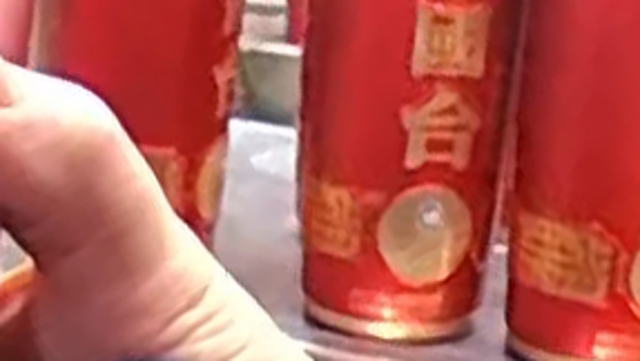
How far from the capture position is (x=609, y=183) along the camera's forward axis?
1.832 ft

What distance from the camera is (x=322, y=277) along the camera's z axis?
0.607 metres

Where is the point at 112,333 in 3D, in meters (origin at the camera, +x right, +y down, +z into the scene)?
(-0.030, 0.022, 0.223)

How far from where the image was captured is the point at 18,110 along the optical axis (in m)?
0.201

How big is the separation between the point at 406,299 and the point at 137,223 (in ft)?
1.264

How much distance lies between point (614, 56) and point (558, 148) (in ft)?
0.137

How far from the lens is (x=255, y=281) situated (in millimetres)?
752

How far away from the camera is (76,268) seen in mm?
216

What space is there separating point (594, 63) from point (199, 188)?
179mm

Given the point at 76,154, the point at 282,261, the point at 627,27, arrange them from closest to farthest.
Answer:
the point at 76,154 → the point at 627,27 → the point at 282,261

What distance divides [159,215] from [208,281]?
0.048 ft

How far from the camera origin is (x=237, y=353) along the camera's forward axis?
23.2cm

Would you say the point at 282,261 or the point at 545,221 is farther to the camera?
the point at 282,261

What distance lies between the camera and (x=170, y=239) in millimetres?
224

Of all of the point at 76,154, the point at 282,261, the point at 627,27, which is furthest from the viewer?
the point at 282,261

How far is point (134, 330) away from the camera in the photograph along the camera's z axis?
0.732 feet

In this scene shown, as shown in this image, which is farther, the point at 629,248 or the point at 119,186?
the point at 629,248

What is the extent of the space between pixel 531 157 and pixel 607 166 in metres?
0.034

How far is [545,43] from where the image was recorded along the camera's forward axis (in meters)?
0.578

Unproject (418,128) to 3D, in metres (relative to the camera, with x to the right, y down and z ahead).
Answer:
(0.038, -0.020, 0.576)

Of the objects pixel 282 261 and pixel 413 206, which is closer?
pixel 413 206

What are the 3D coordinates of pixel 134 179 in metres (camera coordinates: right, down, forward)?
(-0.026, 0.000, 0.216)
